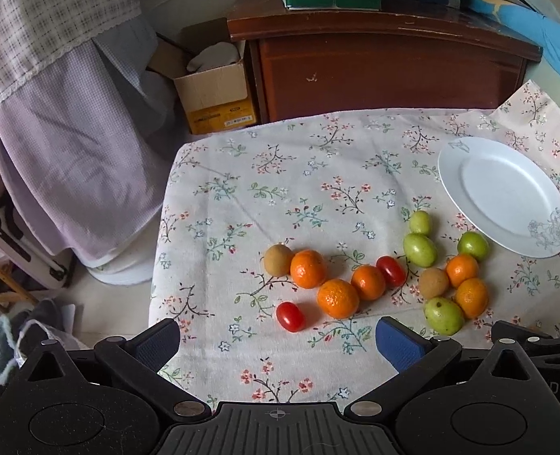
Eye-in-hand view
<question>Estimate the true distance between the point at x=508, y=260 and the point at x=122, y=451. I need it in mm.</question>
<answer>335 millimeters</answer>
<question>How distant is the point at x=177, y=221 from the point at x=486, y=65? I need it in mm.</question>
<answer>502 millimeters</answer>
<question>the point at x=429, y=437 or the point at x=177, y=221 nearer to camera</question>
<answer>the point at x=429, y=437</answer>
<question>Pick the farther one: the point at x=508, y=260 or the point at x=129, y=9.</question>
<answer>the point at x=129, y=9</answer>
<question>How much distance separates the camera from the point at x=283, y=260? I need it in mm.</question>
<answer>255 millimeters</answer>
<question>Depth reading at the point at x=122, y=451? I need it in mm.</question>
<answer>40 millimeters</answer>
